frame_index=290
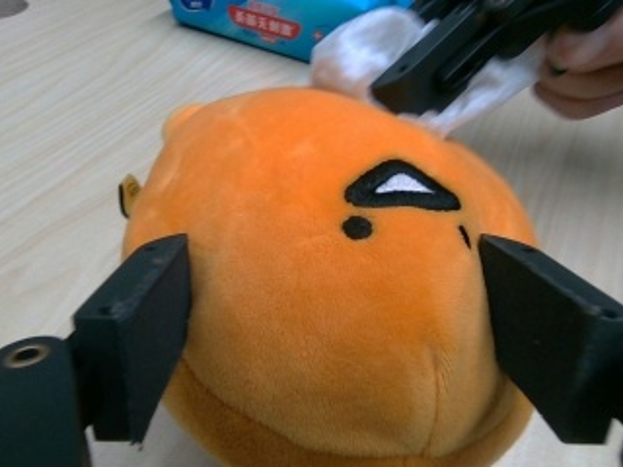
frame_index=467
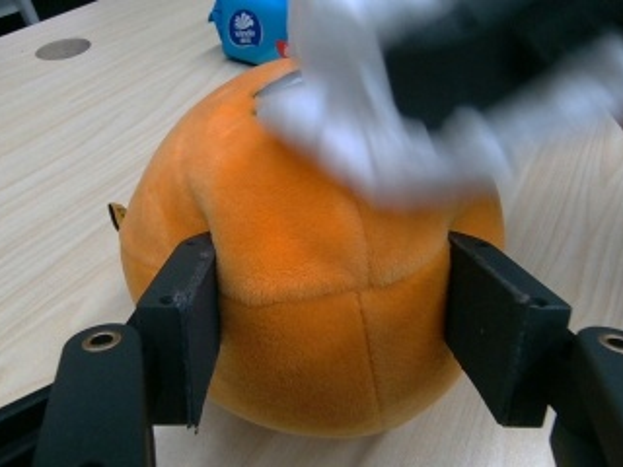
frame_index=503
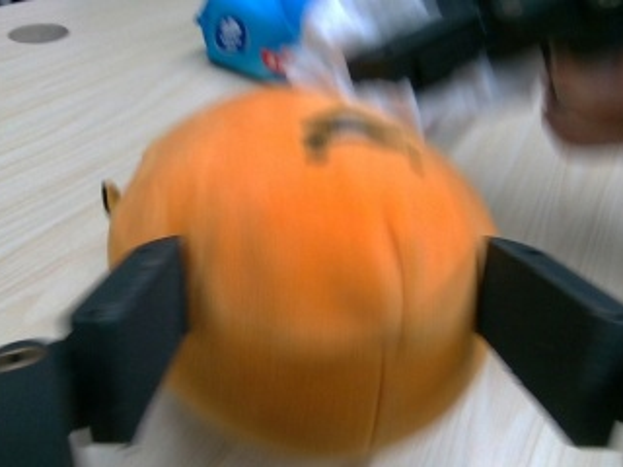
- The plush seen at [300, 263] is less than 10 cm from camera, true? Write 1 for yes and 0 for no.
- 1
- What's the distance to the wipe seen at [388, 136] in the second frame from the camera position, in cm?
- 8.0 cm.
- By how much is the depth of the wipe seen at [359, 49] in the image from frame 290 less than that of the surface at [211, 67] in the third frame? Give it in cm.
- 22.3 cm.
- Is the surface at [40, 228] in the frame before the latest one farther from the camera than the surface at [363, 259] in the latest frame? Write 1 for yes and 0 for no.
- 1
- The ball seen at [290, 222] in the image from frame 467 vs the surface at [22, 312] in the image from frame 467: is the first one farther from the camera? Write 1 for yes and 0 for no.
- 0
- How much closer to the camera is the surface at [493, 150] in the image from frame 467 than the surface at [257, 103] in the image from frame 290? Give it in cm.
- 2.3 cm.
